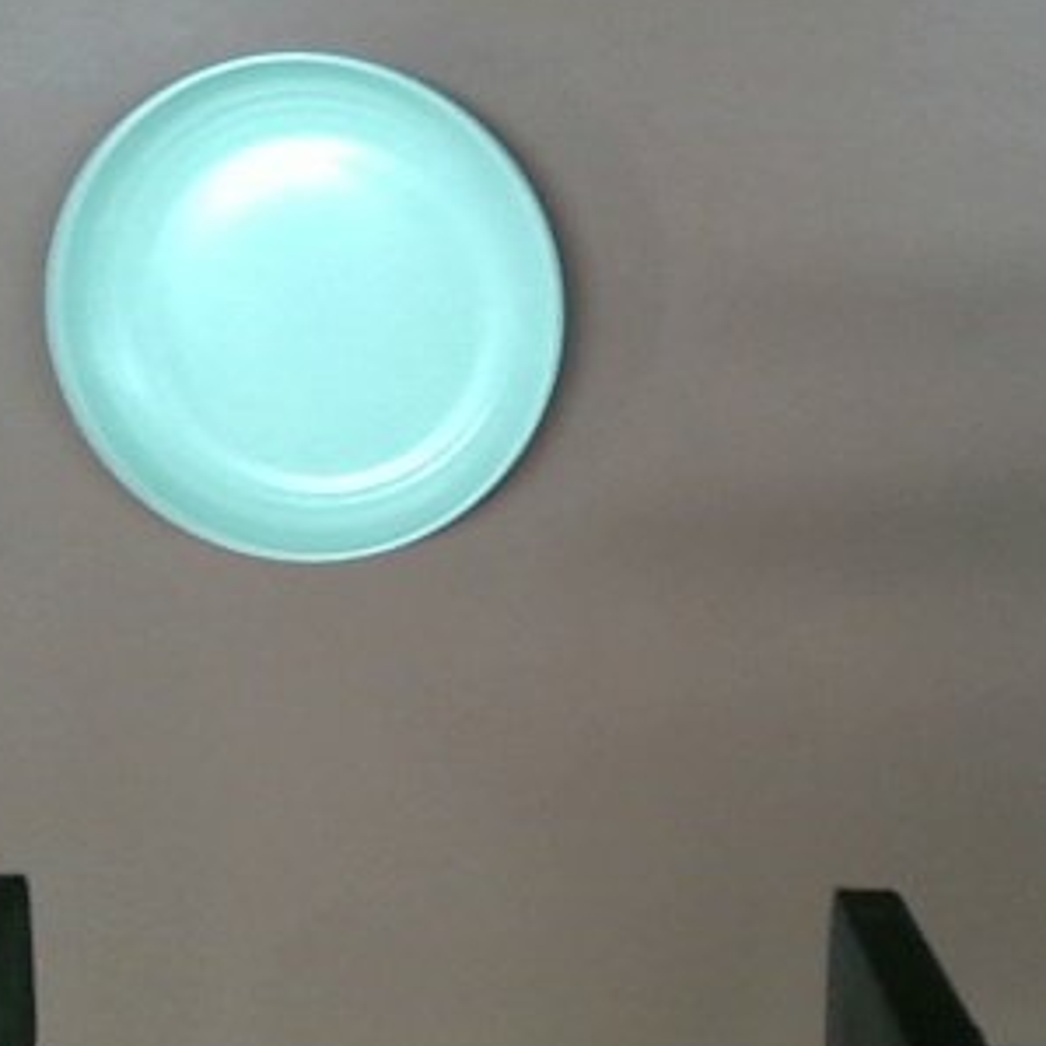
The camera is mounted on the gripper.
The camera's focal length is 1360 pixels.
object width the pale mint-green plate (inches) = 8
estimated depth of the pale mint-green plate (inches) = 21
